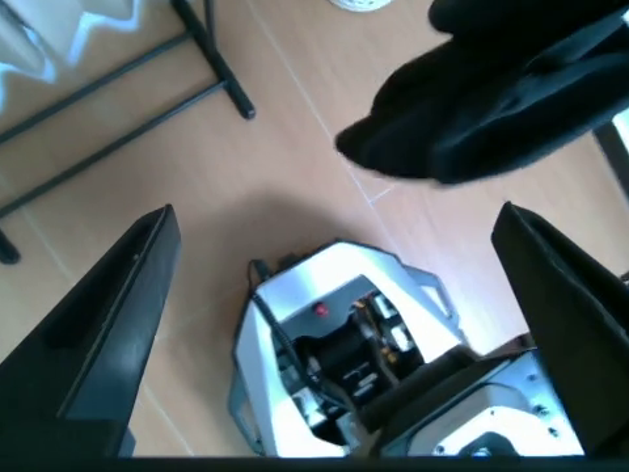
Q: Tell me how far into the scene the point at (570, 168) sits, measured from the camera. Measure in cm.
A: roughly 148.0 cm
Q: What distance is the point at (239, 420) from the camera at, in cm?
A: roughly 100.7 cm
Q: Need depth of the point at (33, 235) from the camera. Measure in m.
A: roughly 1.147 m
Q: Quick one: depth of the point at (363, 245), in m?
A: roughly 1.067 m
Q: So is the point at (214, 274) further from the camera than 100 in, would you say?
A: no
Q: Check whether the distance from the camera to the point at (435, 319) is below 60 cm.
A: no
